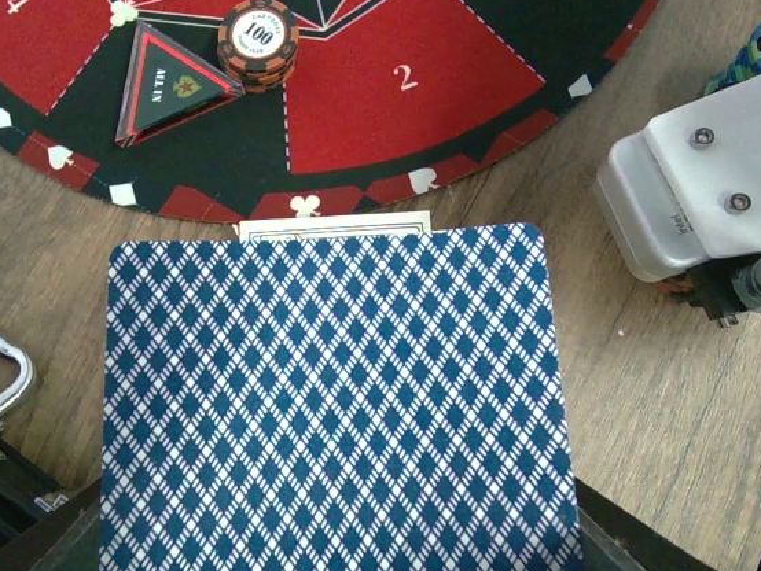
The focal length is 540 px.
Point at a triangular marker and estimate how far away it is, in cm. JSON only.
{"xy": [171, 87], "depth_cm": 27.5}
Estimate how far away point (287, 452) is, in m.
0.070
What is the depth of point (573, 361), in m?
0.251
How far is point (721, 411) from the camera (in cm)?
24.4
